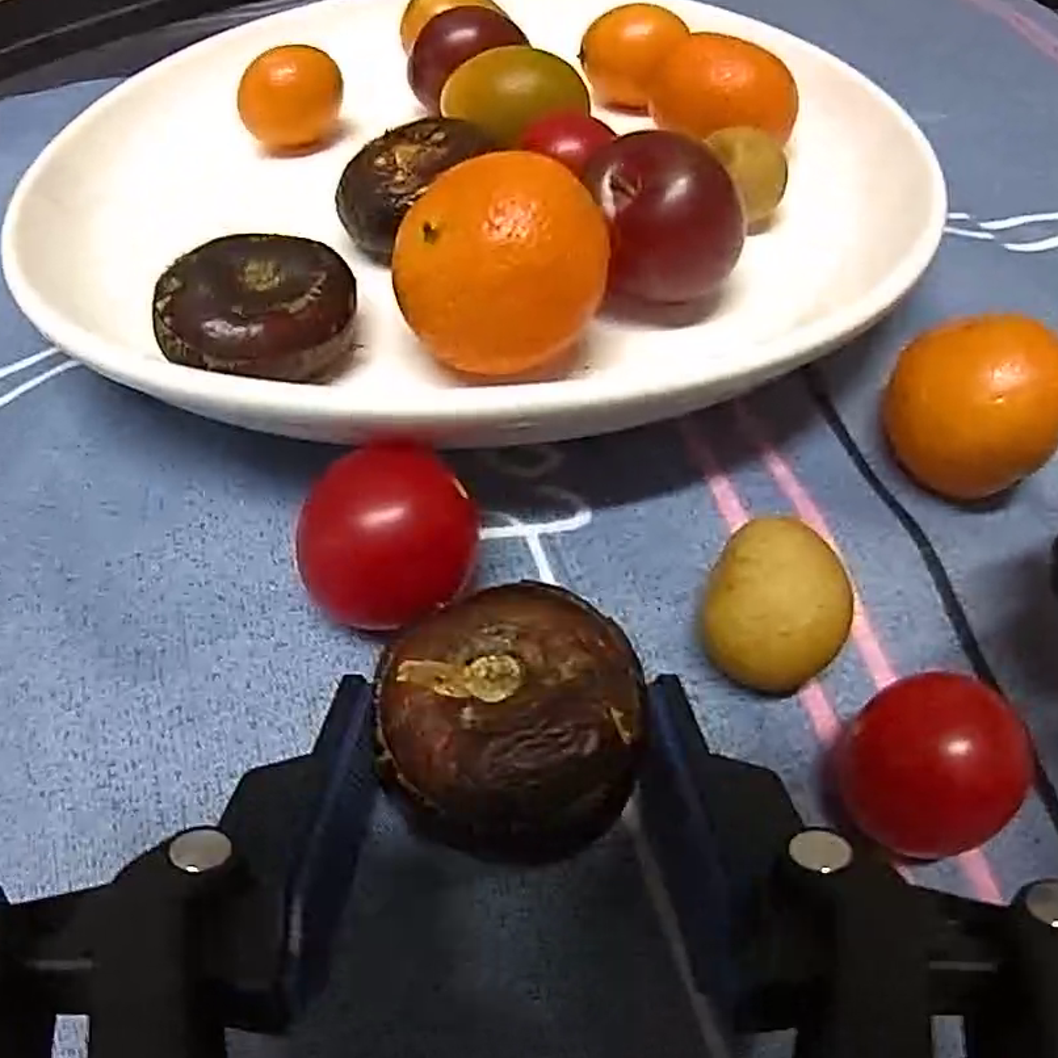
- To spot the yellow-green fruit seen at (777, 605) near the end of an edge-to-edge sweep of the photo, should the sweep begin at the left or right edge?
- Left.
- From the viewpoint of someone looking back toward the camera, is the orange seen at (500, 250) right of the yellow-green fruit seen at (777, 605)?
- Yes.
